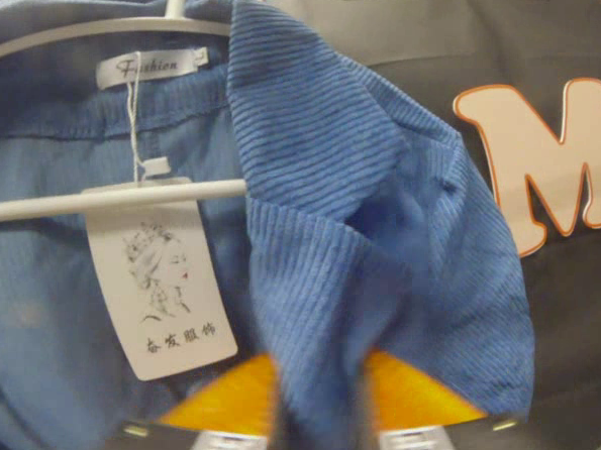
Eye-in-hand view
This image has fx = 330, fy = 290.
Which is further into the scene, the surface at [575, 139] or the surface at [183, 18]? The surface at [575, 139]
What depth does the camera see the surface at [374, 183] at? 13 cm
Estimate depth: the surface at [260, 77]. 12 cm
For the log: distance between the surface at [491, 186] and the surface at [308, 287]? 42 cm
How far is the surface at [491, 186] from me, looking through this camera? 42 cm
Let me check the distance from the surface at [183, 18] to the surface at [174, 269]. 14 cm
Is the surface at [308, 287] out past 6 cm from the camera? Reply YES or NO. YES
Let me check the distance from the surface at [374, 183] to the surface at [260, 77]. 7 cm
